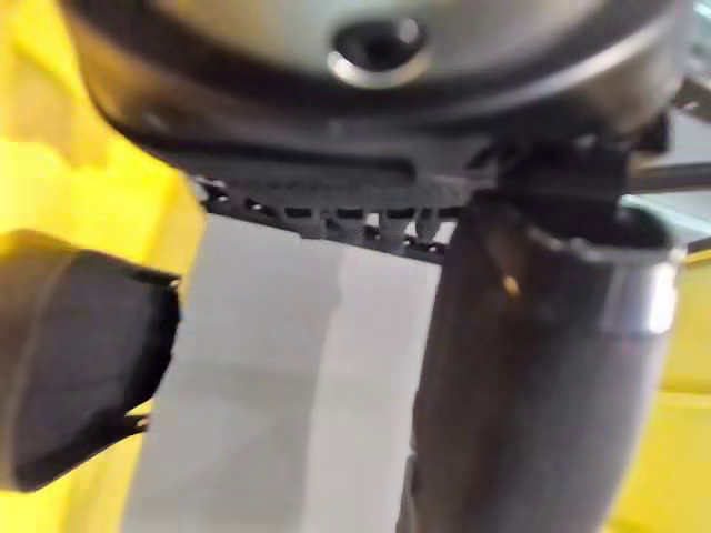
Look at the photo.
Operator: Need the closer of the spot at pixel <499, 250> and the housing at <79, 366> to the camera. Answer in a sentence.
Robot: Of the spot at pixel <499, 250> and the housing at <79, 366>, nearest the camera position is the spot at pixel <499, 250>.
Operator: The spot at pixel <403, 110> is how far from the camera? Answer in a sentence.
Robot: The estimated depth of the spot at pixel <403, 110> from the camera is 44 mm.
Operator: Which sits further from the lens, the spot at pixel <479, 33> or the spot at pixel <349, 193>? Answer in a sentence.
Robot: Comparing the spot at pixel <349, 193> with the spot at pixel <479, 33>, the object at greater depth is the spot at pixel <349, 193>.
